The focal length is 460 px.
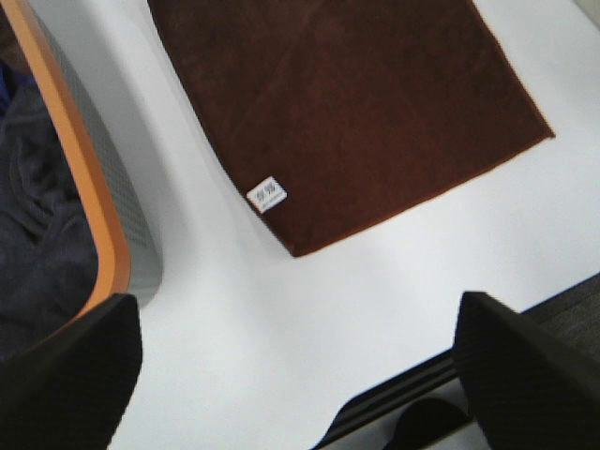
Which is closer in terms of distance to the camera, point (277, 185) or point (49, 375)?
point (49, 375)

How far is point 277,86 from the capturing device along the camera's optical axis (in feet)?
1.592

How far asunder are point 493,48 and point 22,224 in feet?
1.607

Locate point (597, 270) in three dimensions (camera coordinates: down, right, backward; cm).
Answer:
(6.7, 30.3, -47.2)

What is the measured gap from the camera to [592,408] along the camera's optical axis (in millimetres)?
70

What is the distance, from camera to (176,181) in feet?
1.505

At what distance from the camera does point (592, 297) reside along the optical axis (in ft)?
3.877

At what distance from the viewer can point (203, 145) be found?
46.8 cm

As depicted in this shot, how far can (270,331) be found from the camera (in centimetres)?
43.6

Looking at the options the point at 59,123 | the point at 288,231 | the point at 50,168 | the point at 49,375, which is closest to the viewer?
the point at 49,375

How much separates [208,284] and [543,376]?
382mm

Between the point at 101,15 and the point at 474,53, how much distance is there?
1.313ft

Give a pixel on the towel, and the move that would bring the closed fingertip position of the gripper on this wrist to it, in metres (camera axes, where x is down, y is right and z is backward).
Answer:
[357, 103], offset (-0.138, 0.063, -0.368)

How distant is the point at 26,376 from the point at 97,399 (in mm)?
21

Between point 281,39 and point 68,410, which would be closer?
point 68,410

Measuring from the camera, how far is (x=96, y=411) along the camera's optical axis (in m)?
0.095

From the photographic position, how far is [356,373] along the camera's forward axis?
17.08 inches

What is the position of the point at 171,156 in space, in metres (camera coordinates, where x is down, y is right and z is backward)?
(-0.048, -0.127, -0.464)
